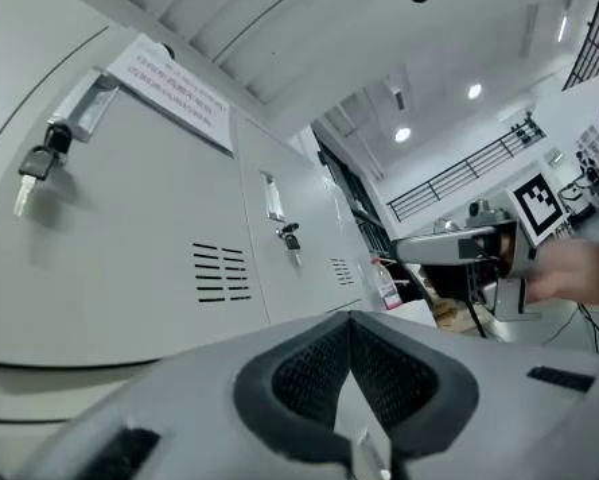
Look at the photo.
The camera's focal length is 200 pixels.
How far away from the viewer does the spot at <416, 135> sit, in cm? 499.6
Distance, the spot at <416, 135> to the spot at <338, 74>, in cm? 560.2
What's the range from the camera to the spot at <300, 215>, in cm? 41.1
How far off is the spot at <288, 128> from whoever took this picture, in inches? 53.4
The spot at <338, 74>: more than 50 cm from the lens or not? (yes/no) yes
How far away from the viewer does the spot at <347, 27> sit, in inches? 33.9
